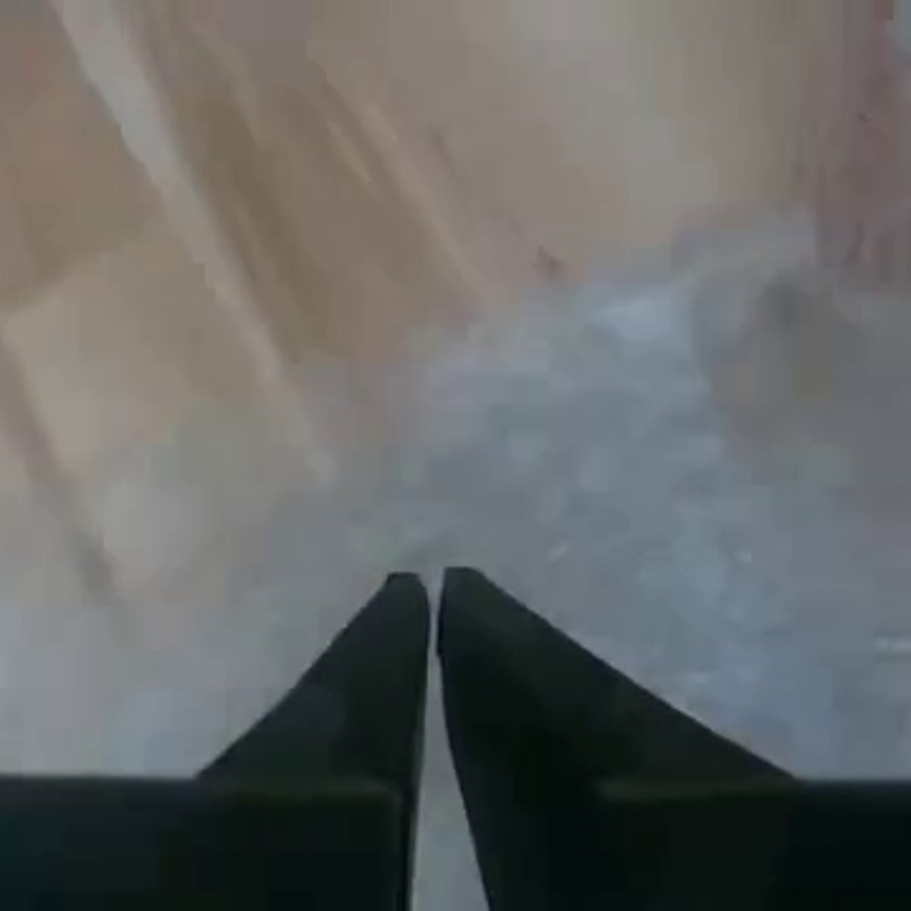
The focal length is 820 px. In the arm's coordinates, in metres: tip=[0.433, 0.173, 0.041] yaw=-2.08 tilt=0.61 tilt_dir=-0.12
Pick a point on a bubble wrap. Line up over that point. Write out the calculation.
Bubble wrap: at (601, 482)
Spot straight below the gripper: (469, 605)
Offset right in the image: about 0.025 m
Offset up in the image: about 0.022 m
Image right, in the arm's axes = (cos(yaw), sin(yaw)) = (cos(-2.08), sin(-2.08)) = (-0.487, -0.873)
Image up, in the arm's axes = (-sin(yaw), cos(yaw)) = (0.873, -0.487)
Move = offset right * image right + offset up * image up = 0.025 * (-0.487, -0.873) + 0.022 * (0.873, -0.487) = (0.007, -0.033) m
Goal = tip + move = (0.433, 0.173) + (0.007, -0.033) = (0.440, 0.140) m
Length of the move = sqrt(0.007^2 + (-0.033)^2) = 0.034 m
Lined up to begin with (within 0.02 m)? 0.034 >= 0.02, so no
